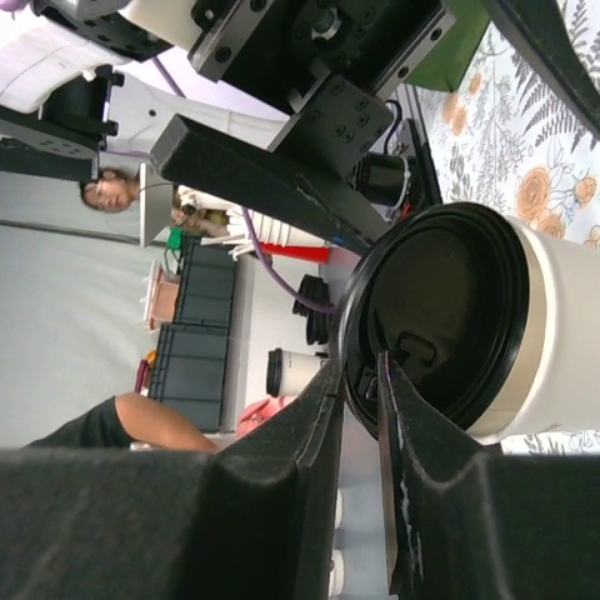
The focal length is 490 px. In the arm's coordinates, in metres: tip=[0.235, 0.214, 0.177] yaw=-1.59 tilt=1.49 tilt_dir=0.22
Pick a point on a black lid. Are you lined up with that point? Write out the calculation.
Black lid: pixel (435, 296)
Going straight down, the gripper lands at: (473, 380)
Error right in the image ≈ 0.002 m
Error up in the image ≈ 0.027 m
Image right, in the arm's axes = (cos(yaw), sin(yaw)) = (cos(-1.59), sin(-1.59)) = (-0.019, -1.000)
Image up, in the arm's axes = (-sin(yaw), cos(yaw)) = (1.000, -0.019)
Move = error right × image right + error up × image up = 0.002 × (-0.019, -1.000) + 0.027 × (1.000, -0.019) = (0.027, -0.003) m
Target = tip + move = (0.235, 0.214) + (0.027, -0.003) = (0.262, 0.211) m
Distance to move = √(0.027² + (-0.003)²) = 0.027 m
Lined up (within 0.02 m)? 0.027 ≥ 0.02, so no
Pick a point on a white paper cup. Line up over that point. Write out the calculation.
White paper cup: pixel (528, 331)
Going straight down, the gripper lands at: (473, 380)
Error right in the image ≈ 0.019 m
Error up in the image ≈ 0.010 m
Image right, in the arm's axes = (cos(yaw), sin(yaw)) = (cos(-1.59), sin(-1.59)) = (-0.019, -1.000)
Image up, in the arm's axes = (-sin(yaw), cos(yaw)) = (1.000, -0.019)
Move = error right × image right + error up × image up = 0.019 × (-0.019, -1.000) + 0.010 × (1.000, -0.019) = (0.010, -0.019) m
Target = tip + move = (0.235, 0.214) + (0.010, -0.019) = (0.245, 0.195) m
Distance to move = √(0.010² + (-0.019)²) = 0.021 m
Already lined up (within 0.02 m)? 0.021 ≥ 0.02, so no
